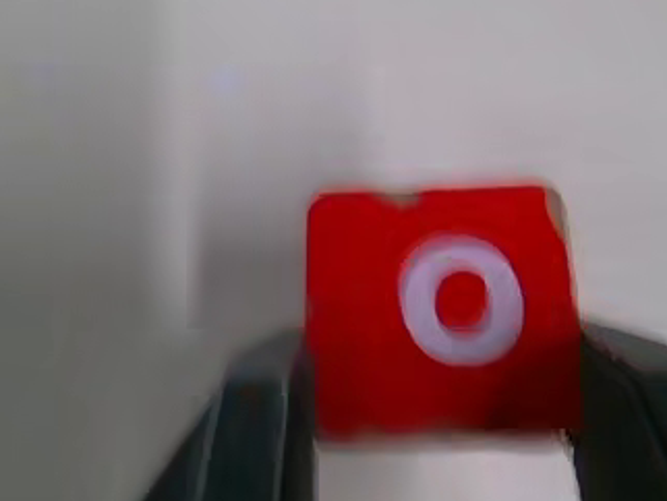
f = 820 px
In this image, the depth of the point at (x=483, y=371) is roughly 9.7cm.
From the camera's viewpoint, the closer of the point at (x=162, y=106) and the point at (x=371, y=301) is the point at (x=371, y=301).
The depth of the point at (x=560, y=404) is 9.4cm.
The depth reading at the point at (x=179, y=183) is 17.4cm.
